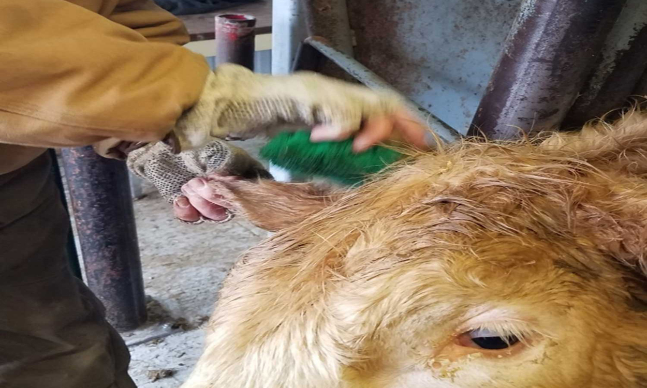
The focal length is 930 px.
[request] If I'm looking through this camera, how far away is the metal pipe at pixel column 106, row 233, in m? Number only.
[reply] 1.89
[request] 0.06 m of clearance, enough for the metal pipe at pixel column 106, row 233? Reply YES or NO.
[reply] NO
[request] What distance is there between the green scrub brush at pixel column 326, row 158 and the metal pipe at pixel column 106, row 233, in m? Number only.
[reply] 0.94
